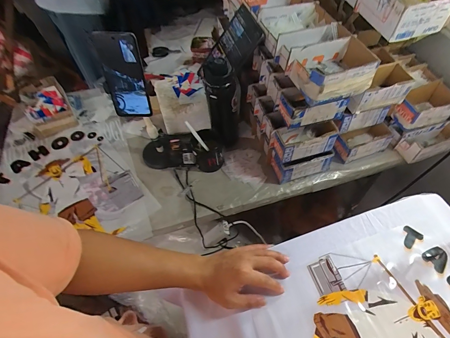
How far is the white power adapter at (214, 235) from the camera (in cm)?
79.3
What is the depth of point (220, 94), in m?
0.695
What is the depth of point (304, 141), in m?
0.665
